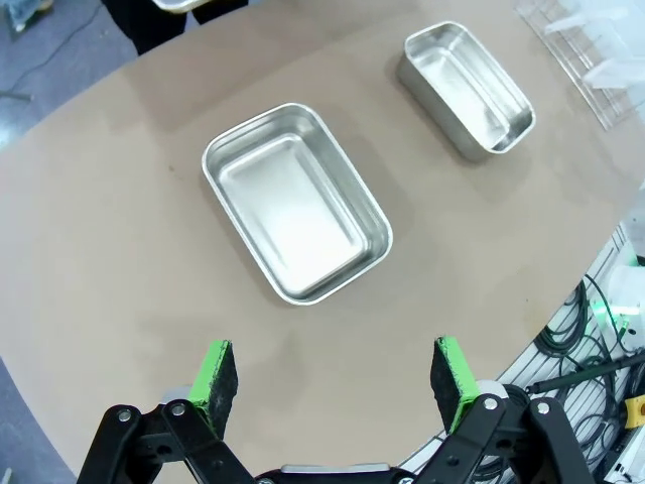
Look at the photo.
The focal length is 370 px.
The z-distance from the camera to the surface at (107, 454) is 2.8 inches.
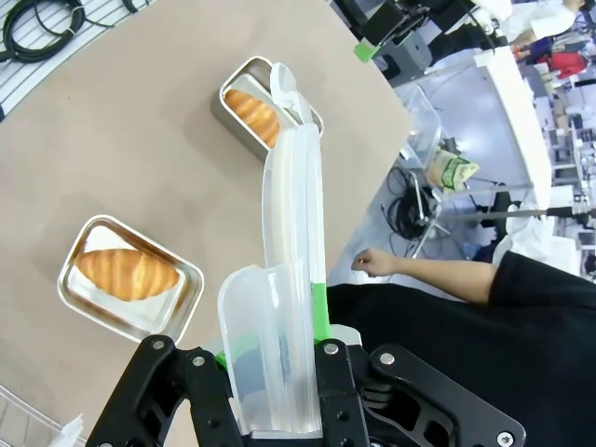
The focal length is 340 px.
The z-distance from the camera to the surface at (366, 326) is 24.4 inches.
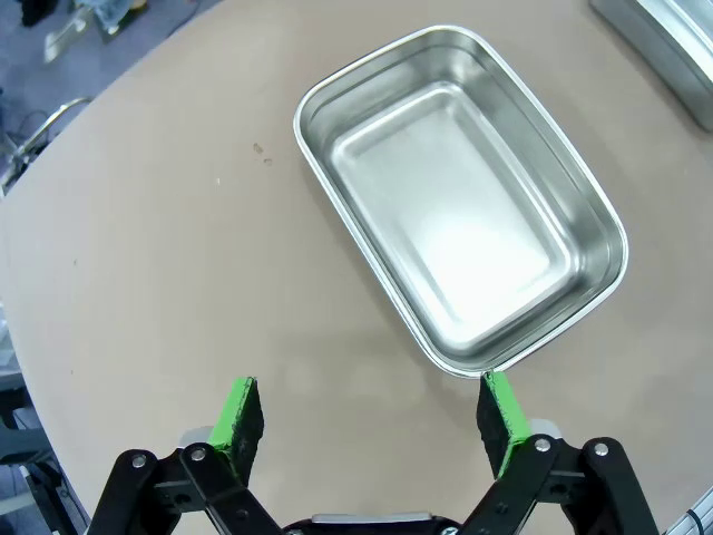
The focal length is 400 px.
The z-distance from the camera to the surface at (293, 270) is 10.2 inches.
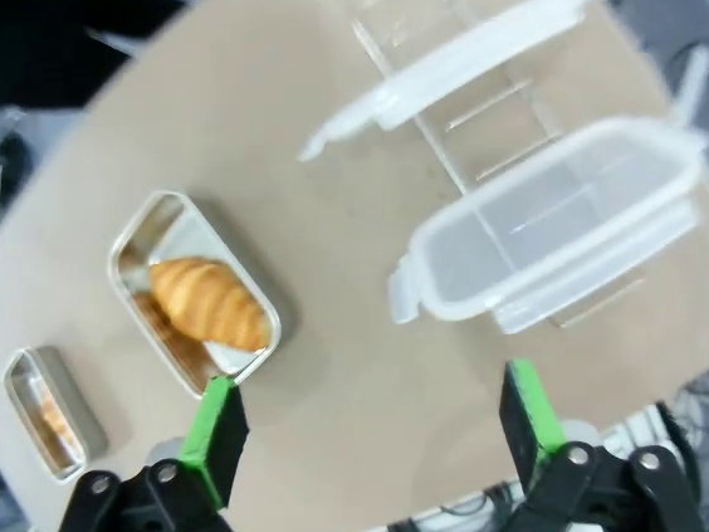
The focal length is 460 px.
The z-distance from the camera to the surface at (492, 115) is 14.3 inches.
